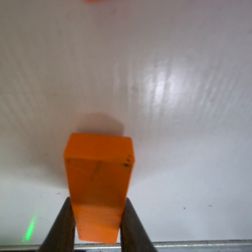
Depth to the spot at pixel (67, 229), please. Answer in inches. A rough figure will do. 3 in
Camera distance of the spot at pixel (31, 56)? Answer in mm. 42 mm
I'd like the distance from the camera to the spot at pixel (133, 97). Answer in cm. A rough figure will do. 6 cm
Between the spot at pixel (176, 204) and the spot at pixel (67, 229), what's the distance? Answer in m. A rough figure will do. 0.09 m
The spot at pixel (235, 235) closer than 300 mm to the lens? Yes
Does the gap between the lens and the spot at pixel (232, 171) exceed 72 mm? Yes
